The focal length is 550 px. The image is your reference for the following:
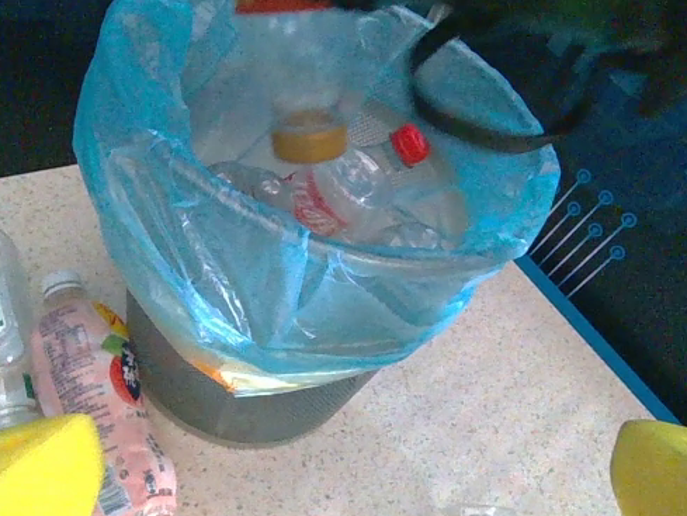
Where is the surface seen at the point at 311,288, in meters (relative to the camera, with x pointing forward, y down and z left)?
(0.240, 0.013, 0.014)

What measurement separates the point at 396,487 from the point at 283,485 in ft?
0.329

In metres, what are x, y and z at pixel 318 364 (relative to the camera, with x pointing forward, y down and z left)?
(0.265, 0.051, 0.012)

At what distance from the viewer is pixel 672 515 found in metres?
0.077

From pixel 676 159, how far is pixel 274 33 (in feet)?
1.461

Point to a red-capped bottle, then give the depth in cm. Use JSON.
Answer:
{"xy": [347, 190], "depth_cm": 35.5}

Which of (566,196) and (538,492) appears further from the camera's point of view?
(566,196)

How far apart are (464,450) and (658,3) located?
1.519ft

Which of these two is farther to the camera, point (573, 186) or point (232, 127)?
point (573, 186)

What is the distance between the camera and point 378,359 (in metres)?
0.287

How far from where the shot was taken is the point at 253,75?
398 mm

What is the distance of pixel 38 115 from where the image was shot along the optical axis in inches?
19.74

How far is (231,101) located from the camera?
1.286 feet

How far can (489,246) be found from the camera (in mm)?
266

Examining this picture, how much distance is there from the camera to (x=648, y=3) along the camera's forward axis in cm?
12.5

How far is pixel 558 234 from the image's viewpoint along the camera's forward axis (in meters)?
0.706

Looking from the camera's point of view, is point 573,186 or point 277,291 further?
point 573,186

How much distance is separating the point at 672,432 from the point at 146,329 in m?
0.358
